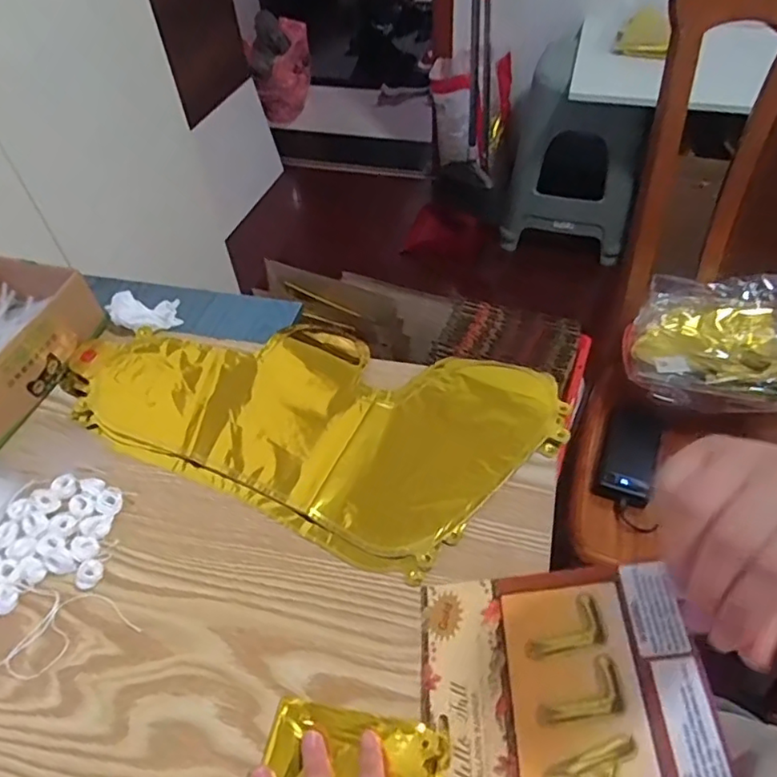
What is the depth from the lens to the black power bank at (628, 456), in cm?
83.3
